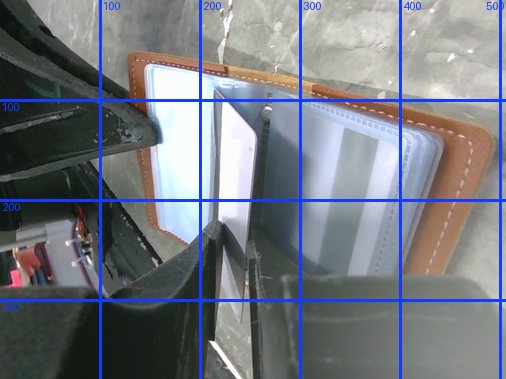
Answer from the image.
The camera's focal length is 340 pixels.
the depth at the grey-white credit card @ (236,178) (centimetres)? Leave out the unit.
13.6
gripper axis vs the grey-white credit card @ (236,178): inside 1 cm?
No
